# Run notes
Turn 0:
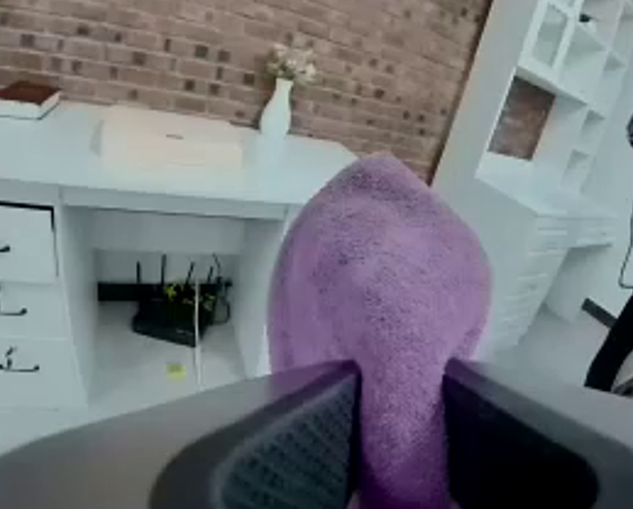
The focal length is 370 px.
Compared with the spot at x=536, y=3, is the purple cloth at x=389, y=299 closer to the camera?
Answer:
Yes
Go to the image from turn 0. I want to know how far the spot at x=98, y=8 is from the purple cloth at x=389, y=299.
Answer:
137.4 cm
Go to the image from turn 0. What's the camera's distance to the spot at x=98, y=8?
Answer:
97.6 cm
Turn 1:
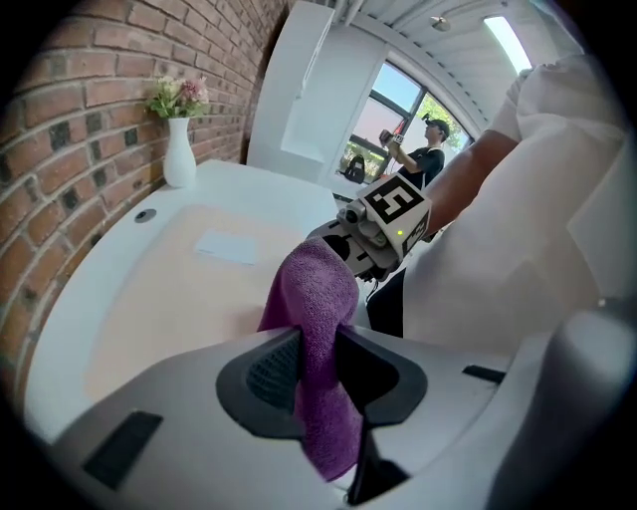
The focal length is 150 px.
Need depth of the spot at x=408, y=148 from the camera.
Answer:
249.1 cm
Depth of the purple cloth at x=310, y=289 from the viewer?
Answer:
10.7 cm
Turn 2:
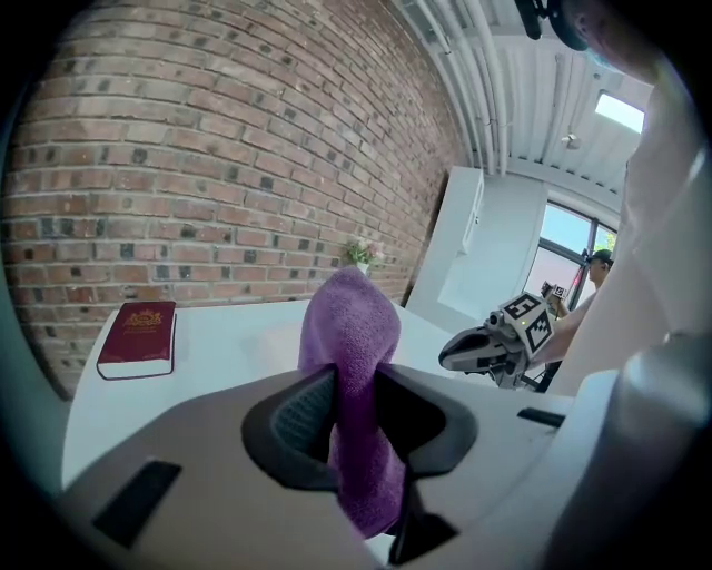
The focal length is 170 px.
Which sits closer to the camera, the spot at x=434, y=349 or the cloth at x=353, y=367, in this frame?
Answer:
The cloth at x=353, y=367
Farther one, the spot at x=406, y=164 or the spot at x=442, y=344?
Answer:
The spot at x=406, y=164
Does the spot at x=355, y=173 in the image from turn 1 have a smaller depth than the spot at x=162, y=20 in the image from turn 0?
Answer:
No
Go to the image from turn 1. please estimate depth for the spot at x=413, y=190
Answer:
15.9 cm
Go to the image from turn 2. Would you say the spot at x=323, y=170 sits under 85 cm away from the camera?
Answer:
Yes
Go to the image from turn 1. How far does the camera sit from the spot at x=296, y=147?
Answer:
122.9 cm
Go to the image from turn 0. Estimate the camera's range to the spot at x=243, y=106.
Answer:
131.8 cm
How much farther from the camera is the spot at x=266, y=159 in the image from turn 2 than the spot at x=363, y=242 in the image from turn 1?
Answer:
22.5 cm
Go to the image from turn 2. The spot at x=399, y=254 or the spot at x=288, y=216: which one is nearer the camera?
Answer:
The spot at x=288, y=216
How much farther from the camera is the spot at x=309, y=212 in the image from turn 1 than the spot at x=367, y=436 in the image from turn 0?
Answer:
37.9 cm
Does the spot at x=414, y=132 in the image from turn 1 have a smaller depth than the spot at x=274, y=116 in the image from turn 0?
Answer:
No
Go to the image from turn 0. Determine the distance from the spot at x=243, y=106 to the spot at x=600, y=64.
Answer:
186.1 cm
